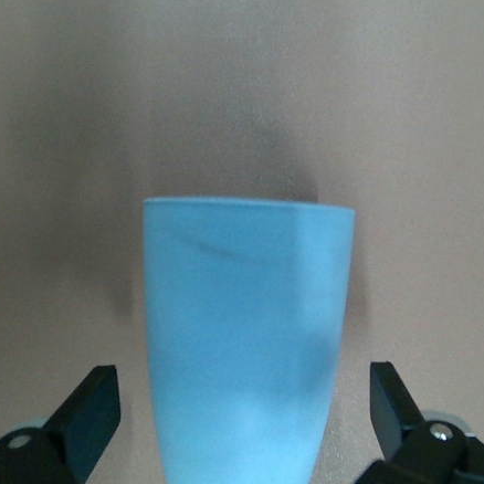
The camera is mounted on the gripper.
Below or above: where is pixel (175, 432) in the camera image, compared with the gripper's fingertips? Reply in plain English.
In the camera image, pixel (175, 432) is below the gripper's fingertips.

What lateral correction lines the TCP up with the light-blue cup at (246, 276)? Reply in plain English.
Roughly 0.1in to the right for the light-blue cup.

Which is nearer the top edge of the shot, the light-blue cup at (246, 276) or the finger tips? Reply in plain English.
The light-blue cup at (246, 276) is closer to the top edge than the finger tips.

